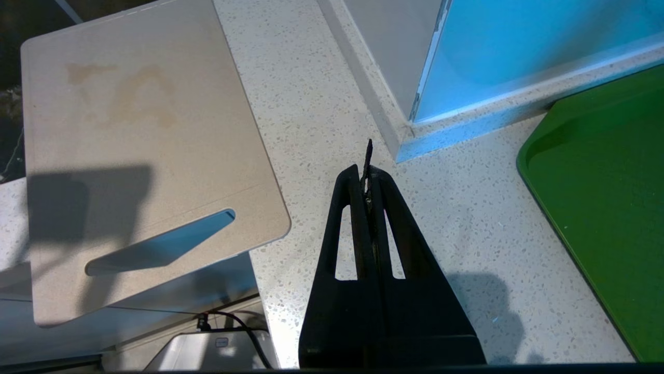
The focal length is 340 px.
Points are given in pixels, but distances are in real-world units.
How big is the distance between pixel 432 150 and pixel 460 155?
0.03 metres

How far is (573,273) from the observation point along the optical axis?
308 mm

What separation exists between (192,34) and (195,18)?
0.03 m

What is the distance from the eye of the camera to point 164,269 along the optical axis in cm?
31.8

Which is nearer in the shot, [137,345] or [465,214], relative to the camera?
[465,214]

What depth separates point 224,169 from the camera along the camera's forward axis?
35.6 cm

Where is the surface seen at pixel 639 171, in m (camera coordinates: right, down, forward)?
(0.319, -0.020, 0.344)

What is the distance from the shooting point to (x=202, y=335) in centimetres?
101.5

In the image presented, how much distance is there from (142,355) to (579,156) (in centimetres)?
124.2

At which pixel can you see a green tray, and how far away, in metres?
[602, 207], 0.330 metres

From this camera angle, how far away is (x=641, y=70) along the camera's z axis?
364 millimetres

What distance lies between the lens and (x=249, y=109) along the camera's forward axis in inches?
15.19

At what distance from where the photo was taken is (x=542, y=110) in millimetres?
367

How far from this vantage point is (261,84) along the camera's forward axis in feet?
1.33

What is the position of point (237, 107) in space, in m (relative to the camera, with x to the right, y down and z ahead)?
(-0.110, -0.096, 0.387)

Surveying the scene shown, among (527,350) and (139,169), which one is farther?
(139,169)

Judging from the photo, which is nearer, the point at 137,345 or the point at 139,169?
the point at 139,169

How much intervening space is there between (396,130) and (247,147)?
0.16 meters
